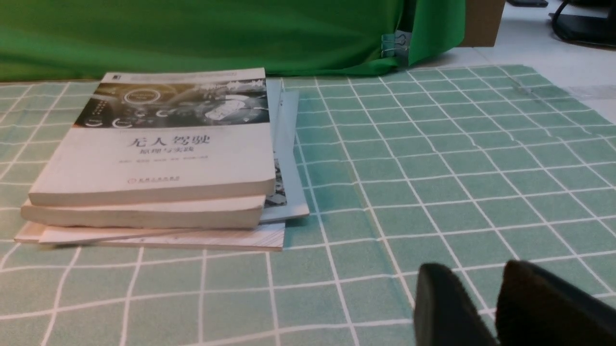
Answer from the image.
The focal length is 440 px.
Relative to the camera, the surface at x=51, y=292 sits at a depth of 11.0 inches.
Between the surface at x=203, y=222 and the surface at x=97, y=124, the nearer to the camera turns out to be the surface at x=203, y=222.
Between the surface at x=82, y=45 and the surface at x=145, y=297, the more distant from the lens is the surface at x=82, y=45.
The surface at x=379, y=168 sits 15.9 inches from the camera.
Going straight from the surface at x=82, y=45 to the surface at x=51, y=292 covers 14.8 inches.
